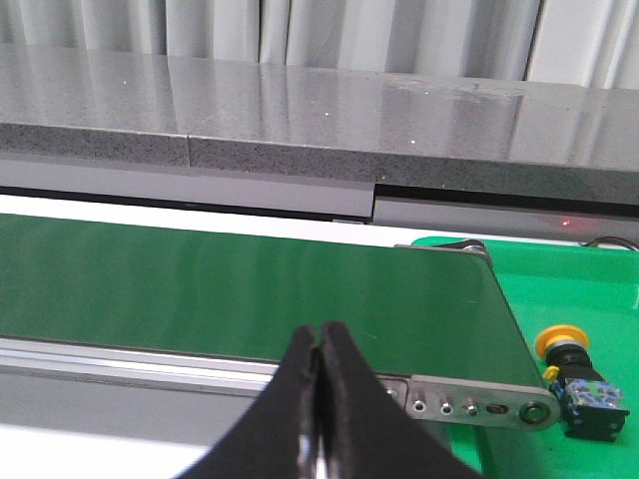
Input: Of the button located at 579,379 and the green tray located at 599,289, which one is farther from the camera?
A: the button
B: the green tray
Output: B
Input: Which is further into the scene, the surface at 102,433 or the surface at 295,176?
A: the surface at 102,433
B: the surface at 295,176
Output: B
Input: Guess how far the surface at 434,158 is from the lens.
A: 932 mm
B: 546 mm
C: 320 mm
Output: B
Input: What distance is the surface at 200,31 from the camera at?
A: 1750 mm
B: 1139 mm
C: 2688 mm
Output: B
